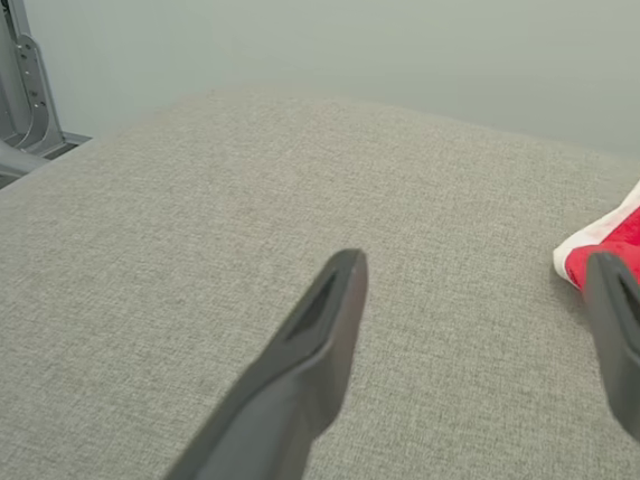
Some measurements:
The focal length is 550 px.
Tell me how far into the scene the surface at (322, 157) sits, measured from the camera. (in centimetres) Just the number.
39.8
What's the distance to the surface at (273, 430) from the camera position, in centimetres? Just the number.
7.4
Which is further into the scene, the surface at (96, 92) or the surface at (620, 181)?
surface at (96, 92)
